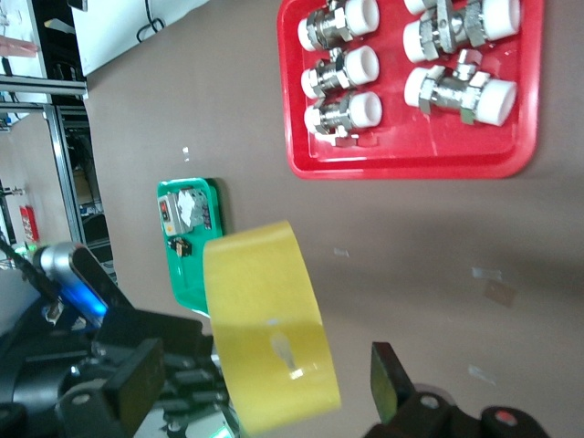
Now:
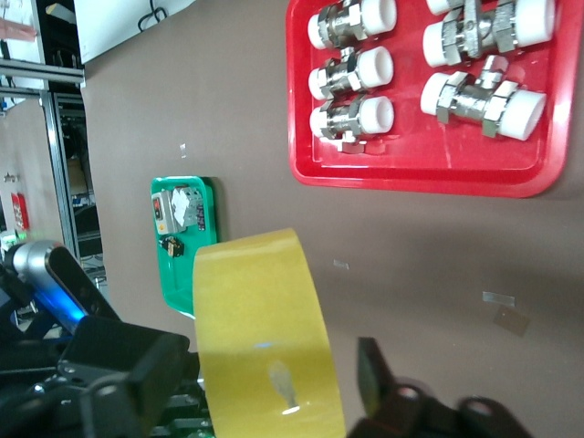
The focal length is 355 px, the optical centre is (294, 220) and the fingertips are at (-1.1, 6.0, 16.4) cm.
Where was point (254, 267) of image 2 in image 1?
[255, 255]
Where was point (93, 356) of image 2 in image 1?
[122, 339]
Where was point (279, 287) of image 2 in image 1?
[277, 272]
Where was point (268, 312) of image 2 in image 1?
[269, 292]
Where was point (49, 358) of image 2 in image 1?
[81, 343]
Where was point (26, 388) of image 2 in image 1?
[64, 370]
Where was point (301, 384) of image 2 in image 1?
[299, 350]
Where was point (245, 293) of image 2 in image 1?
[248, 277]
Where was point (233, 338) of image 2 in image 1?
[239, 315]
